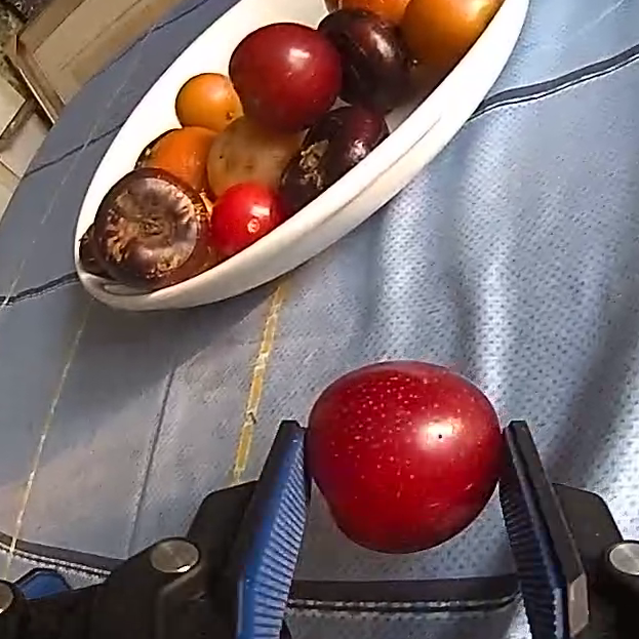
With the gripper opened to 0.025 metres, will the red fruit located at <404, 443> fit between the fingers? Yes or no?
no
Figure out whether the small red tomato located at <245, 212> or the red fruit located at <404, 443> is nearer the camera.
The closer one is the red fruit.
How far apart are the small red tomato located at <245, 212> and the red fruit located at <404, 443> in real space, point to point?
Close to 0.128 metres.
